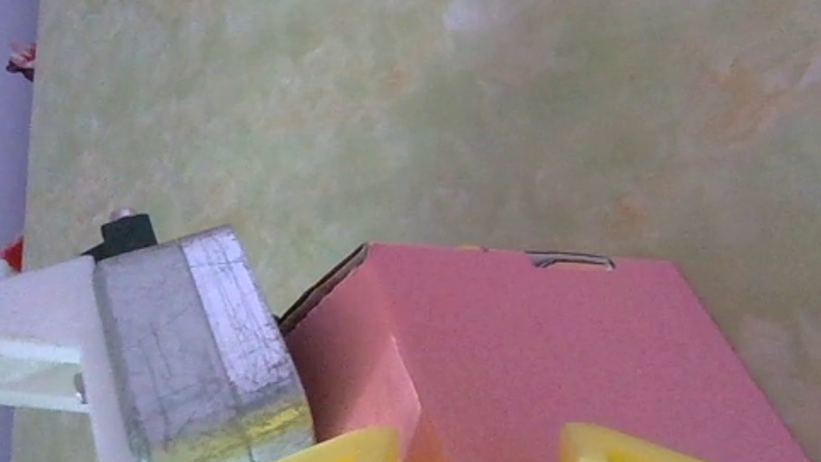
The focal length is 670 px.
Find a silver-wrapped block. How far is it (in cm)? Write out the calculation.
Location: (200, 360)
Edges: (119, 387), (280, 333)
Size in pixels = √((280 − 119)² + (387 − 333)²) = 170 px
Real size ≈ 2.3 cm
Distance from the camera = focal length × real size / size in pixels = 670 × 2.3 / 170 = 9.1 cm
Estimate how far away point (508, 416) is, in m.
0.104
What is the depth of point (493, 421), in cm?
10.1
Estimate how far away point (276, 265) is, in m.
0.330
